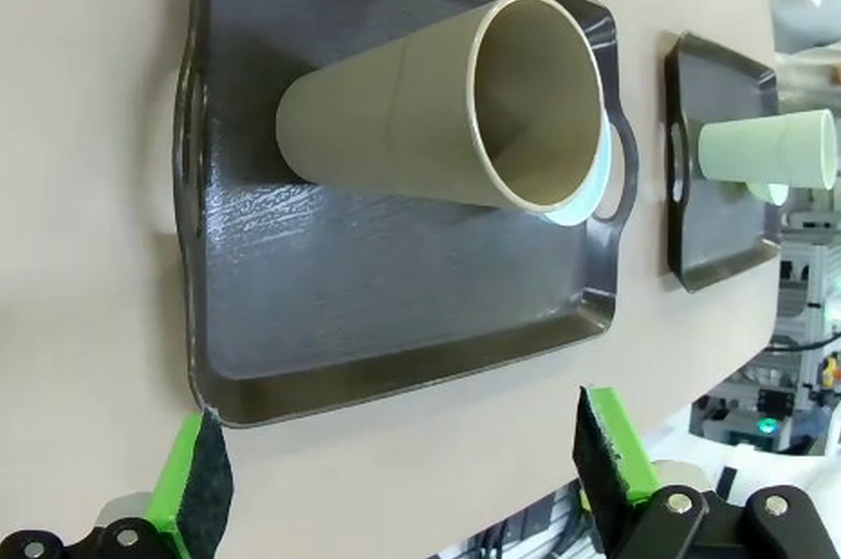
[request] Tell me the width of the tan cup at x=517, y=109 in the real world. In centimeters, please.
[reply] 7.3 centimeters.
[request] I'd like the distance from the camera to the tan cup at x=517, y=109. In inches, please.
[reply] 12.0 inches.
